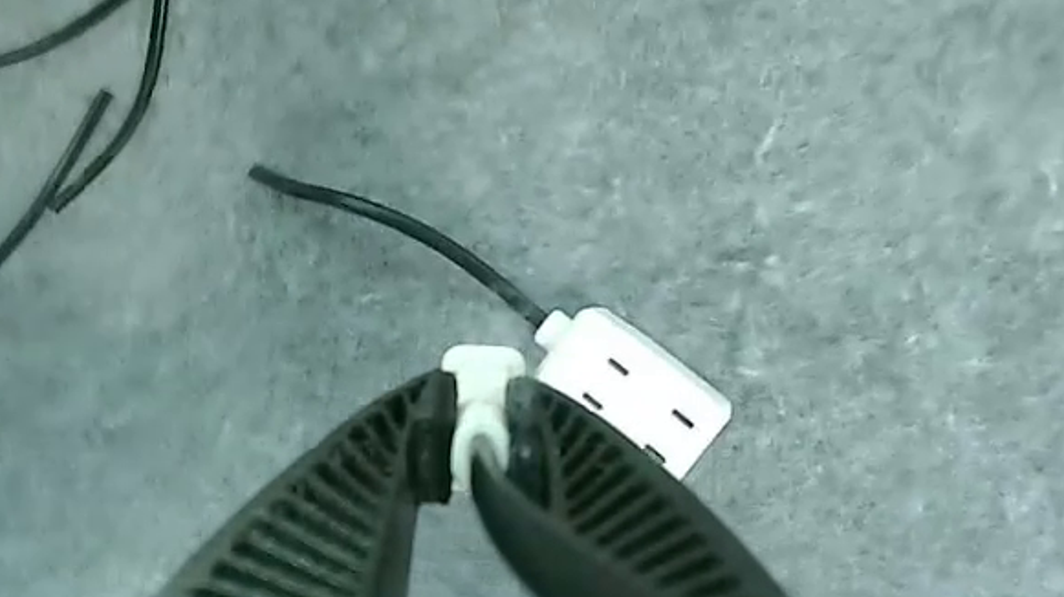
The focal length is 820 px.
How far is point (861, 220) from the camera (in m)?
0.221
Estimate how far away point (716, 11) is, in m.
0.237
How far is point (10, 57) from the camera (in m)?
0.326
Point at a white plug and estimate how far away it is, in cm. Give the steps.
Position in the image: (603, 363)
Opposite edges: (545, 323), (711, 443)
Apparent size = √((711 − 545)² + (443 − 323)²) = 205 px
Real size ≈ 5.6 cm
Distance = focal length × real size ÷ apparent size = 820 × 5.6 ÷ 205 = 22.4 cm
